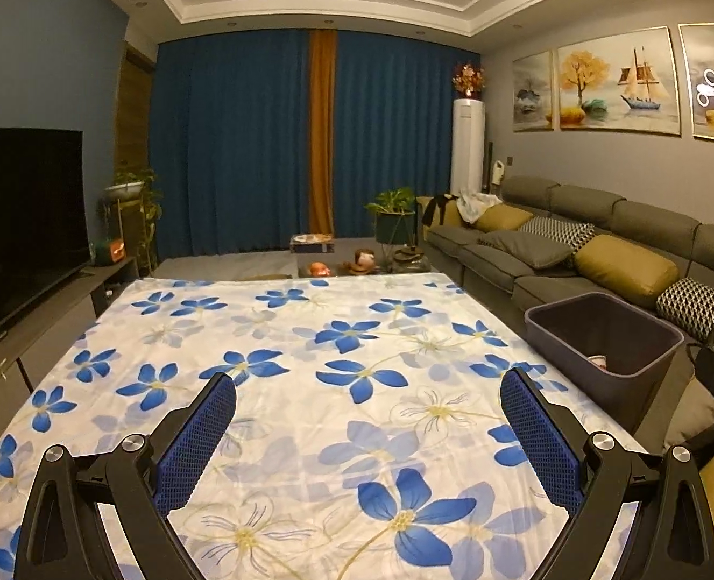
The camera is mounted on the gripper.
**Depth reading at the point at (125, 132), in m? Reply in plain English.**
About 2.17 m.

**At what distance from the camera does the point at (366, 317) appear, in m? Reply in plain English.**
It's 0.58 m away.

**Depth to the point at (98, 211), please. [m] Reply in plain English.**
The point at (98, 211) sits about 1.84 m away.

